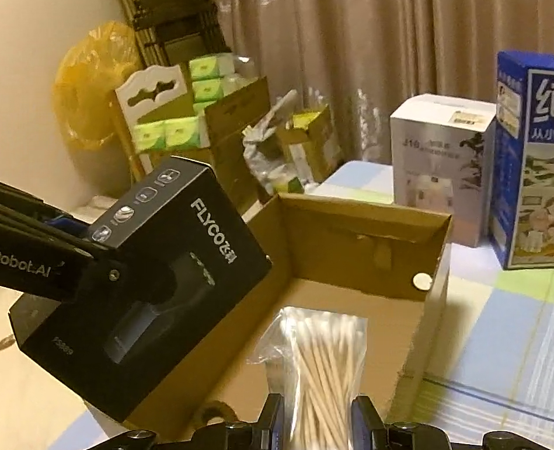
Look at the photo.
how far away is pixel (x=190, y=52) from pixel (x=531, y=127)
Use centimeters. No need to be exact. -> 175 cm
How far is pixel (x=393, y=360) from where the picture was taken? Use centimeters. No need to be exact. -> 44 cm
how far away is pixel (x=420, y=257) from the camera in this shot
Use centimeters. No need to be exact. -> 47 cm
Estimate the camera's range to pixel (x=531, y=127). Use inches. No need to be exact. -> 17 in
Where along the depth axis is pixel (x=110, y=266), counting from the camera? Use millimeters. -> 171 mm
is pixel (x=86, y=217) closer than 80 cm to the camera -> no
